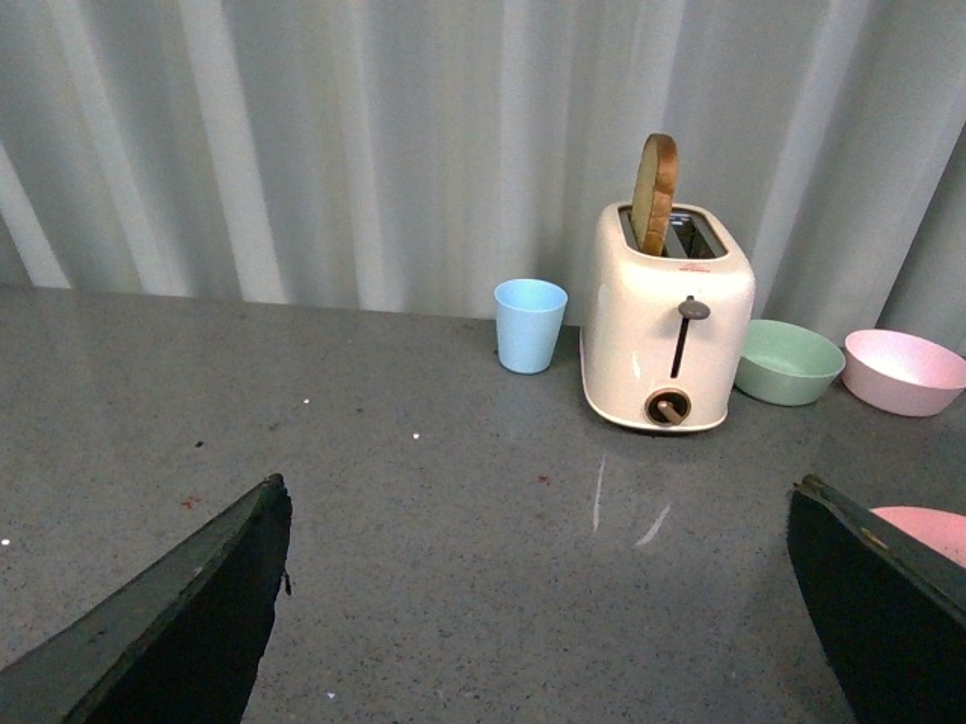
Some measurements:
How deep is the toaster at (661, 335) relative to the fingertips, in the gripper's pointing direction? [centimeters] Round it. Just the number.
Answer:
37
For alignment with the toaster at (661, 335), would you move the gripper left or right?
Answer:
right
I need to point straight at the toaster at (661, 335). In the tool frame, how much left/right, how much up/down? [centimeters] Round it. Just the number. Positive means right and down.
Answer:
(14, 16)
